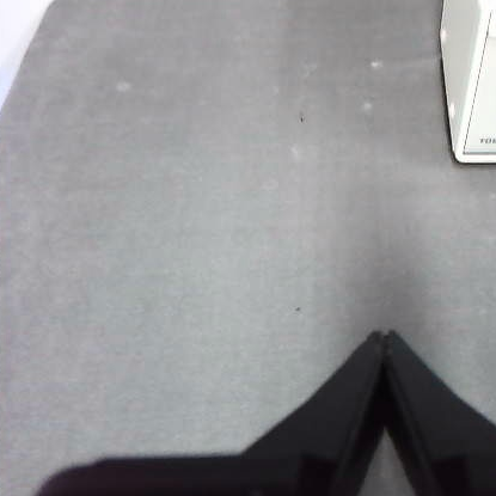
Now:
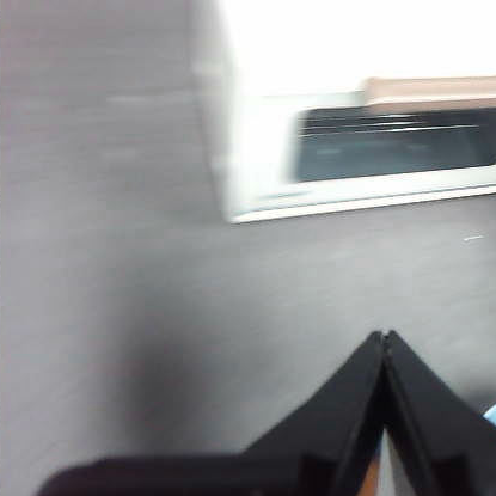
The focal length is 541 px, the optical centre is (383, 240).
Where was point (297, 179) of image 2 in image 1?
out of view
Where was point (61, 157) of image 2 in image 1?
[330, 105]
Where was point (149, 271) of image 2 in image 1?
[384, 197]
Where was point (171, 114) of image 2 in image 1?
[414, 76]
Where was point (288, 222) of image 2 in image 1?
out of view
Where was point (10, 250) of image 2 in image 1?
[289, 168]
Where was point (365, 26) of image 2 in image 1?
out of view
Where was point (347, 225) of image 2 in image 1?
out of view
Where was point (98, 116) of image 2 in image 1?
[359, 76]
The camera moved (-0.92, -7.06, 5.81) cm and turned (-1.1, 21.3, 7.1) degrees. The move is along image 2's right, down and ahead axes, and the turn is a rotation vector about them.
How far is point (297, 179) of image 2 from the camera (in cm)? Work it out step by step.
Match in image 1: out of view, so can't triangulate
Depth ≈ 46.8 cm
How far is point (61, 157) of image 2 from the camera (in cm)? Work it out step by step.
Match in image 1: (330, 105)
Lens distortion: small
Without the rotation = (330, 105) rotated by (1.1, -21.3, -7.1) degrees = (88, 99)
Parallax in y = 99 − 157 = -58 px
Pixels from centre = 99 − 240 = -141 px
Depth = (focal length × move down − pixels from centre × move ahead) ÷ parallax = (541 × (-7.06) − (-141) × 5.81) ÷ (-58) = (-3819.46 − (-819.21)) ÷ (-58) = -3000.25 ÷ (-58) = 51.7 cm
